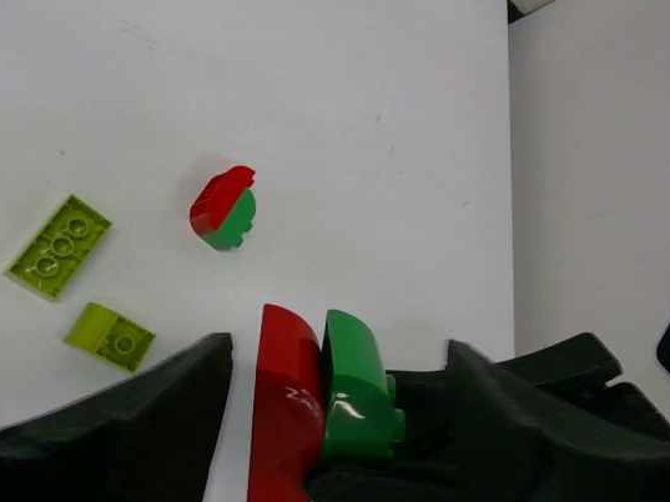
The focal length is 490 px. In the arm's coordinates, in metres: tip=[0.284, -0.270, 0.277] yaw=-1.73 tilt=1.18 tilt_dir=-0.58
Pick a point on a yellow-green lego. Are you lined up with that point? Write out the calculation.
Yellow-green lego: at (110, 336)
Where the gripper would land if lowered vertically: (335, 349)
Gap right in the image ≈ 0.015 m (as if seen from straight overhead; perspective puts the point's pixel left of the landing spot)
Gap up in the image ≈ 0.008 m
Image right, in the arm's axes = (cos(yaw), sin(yaw)) = (cos(-1.73), sin(-1.73)) = (-0.159, -0.987)
Image up, in the arm's axes = (-sin(yaw), cos(yaw)) = (0.987, -0.159)
Move = gap right × image right + gap up × image up = 0.015 × (-0.159, -0.987) + 0.008 × (0.987, -0.159) = (0.006, -0.016) m
Target = tip + move = (0.284, -0.270) + (0.006, -0.016) = (0.290, -0.286) m
Length of the move = √(0.006² + (-0.016)²) = 0.017 m
Lined up (within 0.02 m)? 0.017 < 0.02, so yes
